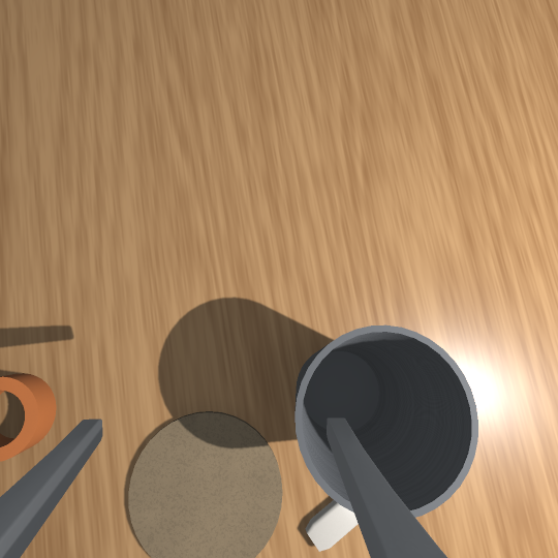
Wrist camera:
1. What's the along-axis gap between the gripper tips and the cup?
About 9.8 centimetres, forward only.
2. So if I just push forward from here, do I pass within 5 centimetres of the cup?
Nope
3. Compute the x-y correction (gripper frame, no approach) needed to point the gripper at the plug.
The move is 5.9 centimetres to the right and 11.9 centimetres down.
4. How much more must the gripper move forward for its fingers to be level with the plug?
Approx. 8.8 centimetres.
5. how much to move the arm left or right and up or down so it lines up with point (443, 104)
Go 16.0 centimetres to the right and 15.2 centimetres up.
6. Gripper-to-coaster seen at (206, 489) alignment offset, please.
Move 1.7 centimetres to the left and 10.0 centimetres down.
